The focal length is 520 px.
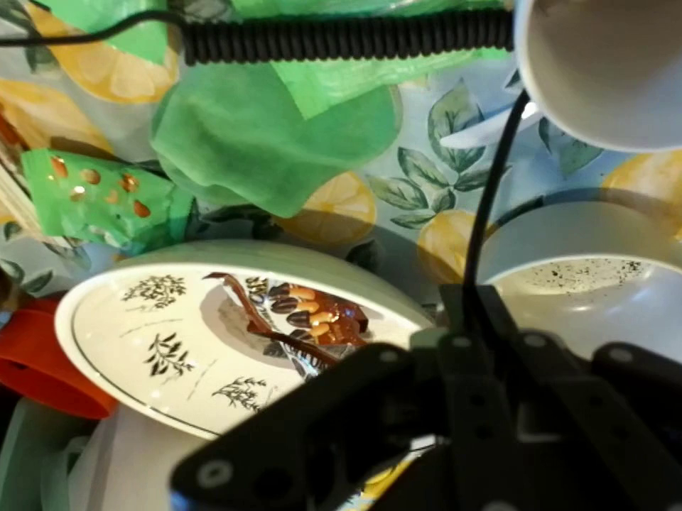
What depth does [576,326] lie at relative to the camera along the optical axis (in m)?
0.35

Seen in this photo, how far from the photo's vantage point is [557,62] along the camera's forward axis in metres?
0.16

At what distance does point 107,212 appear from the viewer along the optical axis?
0.35 metres

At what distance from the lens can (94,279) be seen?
33.1 centimetres

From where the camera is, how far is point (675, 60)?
157 millimetres

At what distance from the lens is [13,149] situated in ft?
1.12

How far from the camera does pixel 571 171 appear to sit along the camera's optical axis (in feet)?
0.91

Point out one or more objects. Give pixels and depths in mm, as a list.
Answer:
- large white dish (126, 348): 474 mm
- rag (276, 142): 271 mm
- wrapper (354, 79): 239 mm

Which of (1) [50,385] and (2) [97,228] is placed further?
(1) [50,385]

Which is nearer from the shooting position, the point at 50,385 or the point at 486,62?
the point at 486,62

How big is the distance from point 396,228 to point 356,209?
0.098ft

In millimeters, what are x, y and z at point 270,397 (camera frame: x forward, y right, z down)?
(555, -74, 150)

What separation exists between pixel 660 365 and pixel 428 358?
52mm

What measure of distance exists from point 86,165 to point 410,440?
11.27 inches

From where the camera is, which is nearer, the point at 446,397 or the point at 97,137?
the point at 446,397

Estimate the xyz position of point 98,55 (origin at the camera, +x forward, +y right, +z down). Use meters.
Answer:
(0.279, -0.125, -0.104)

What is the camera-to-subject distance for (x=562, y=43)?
163mm

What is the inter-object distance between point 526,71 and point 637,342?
0.824 feet
